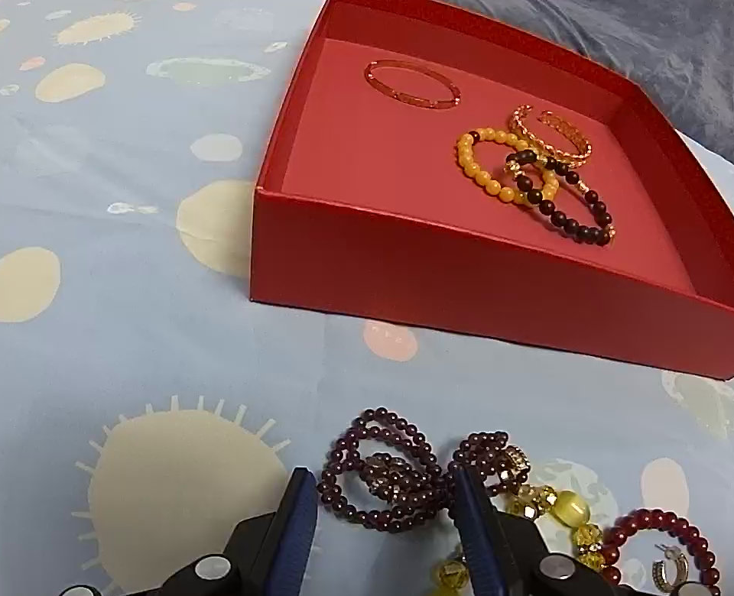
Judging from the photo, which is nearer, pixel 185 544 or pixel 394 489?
pixel 185 544

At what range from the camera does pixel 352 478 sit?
0.424 ft

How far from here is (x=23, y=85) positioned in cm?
21.1

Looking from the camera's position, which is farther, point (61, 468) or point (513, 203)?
point (513, 203)

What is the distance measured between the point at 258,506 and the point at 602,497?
11.9 centimetres

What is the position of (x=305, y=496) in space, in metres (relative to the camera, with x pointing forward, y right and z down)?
(0.106, -0.015, 0.048)

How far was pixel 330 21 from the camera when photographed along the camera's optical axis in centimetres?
28.7

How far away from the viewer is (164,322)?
14.5cm

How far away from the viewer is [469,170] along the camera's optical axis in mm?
228

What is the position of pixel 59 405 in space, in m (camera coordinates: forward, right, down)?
(0.119, -0.094, 0.030)

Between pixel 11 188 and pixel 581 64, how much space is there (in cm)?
36.8

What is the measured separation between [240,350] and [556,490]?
0.114m

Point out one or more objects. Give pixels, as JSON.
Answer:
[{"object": "purple bead bracelet", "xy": [391, 477]}]

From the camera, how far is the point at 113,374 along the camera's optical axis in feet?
0.425

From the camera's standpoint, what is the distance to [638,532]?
137mm

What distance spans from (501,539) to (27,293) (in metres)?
0.167

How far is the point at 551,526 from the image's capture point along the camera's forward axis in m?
0.132

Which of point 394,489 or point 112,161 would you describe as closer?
point 394,489
